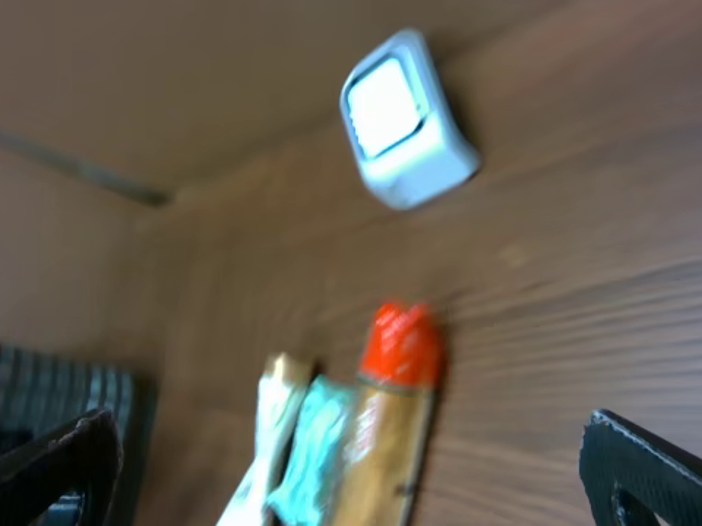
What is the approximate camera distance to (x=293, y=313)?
55.8 centimetres

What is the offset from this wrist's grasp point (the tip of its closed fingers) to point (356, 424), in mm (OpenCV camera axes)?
(5, 89, 267)

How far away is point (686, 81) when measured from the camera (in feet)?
1.064

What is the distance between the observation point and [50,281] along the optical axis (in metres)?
0.954

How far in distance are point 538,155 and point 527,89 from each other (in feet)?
0.228

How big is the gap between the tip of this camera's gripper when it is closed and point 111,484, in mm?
48

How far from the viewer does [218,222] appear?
2.489 feet

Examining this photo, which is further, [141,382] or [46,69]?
[141,382]

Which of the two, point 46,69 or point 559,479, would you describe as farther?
point 46,69

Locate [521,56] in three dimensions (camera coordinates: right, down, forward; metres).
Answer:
(0.155, -0.189, 0.430)

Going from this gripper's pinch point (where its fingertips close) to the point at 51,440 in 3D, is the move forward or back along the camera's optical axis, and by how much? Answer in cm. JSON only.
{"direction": "back", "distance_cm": 1.9}

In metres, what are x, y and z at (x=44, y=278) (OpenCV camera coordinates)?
(-0.617, 0.031, 0.946)

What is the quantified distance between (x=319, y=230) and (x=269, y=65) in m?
0.203

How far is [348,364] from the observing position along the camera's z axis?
1.549 feet

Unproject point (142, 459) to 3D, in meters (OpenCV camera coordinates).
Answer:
(-0.312, 0.295, 0.706)

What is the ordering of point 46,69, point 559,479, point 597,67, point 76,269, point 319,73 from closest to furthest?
point 559,479 → point 597,67 → point 319,73 → point 46,69 → point 76,269

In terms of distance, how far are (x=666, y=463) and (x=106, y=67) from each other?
27.79 inches

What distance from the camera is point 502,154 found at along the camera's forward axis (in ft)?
1.362

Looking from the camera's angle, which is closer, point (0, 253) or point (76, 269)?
point (0, 253)

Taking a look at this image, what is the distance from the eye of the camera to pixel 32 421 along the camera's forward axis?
1.926 ft

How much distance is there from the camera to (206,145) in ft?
2.523

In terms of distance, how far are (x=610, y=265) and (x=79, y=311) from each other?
99.8cm

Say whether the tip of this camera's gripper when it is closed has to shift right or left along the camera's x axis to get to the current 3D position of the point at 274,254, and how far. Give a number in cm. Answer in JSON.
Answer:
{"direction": "left", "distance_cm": 9.9}

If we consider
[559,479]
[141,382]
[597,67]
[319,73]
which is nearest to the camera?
[559,479]

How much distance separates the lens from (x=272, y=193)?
26.22 inches

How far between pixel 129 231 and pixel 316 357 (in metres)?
0.733

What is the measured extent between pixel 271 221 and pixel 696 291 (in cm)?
48.8
